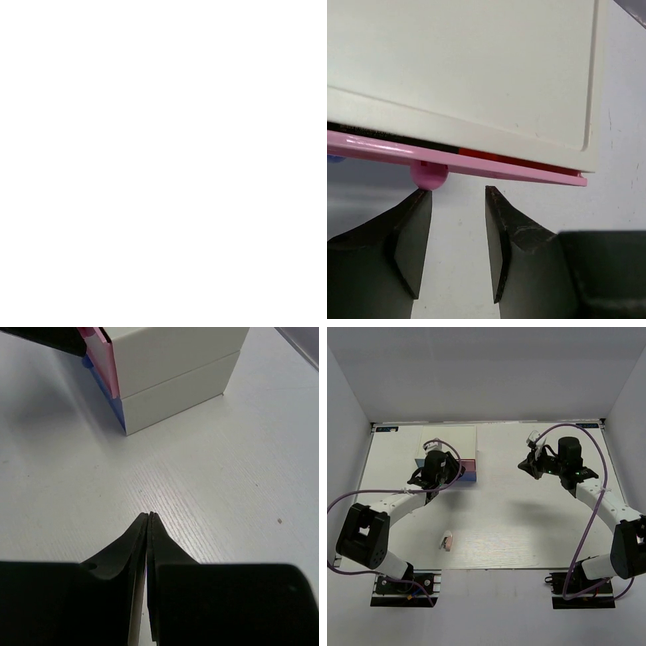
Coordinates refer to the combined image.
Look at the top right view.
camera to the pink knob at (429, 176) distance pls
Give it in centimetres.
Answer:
Around 12.9 cm.
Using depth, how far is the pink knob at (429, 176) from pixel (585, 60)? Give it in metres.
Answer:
That's roughly 0.103 m.
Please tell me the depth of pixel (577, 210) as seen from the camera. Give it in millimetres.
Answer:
The depth is 415 mm.
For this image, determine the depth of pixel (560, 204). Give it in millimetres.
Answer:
The depth is 389 mm.
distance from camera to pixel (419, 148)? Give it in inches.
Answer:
Looks like 3.4 in.
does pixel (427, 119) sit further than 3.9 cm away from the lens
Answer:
yes
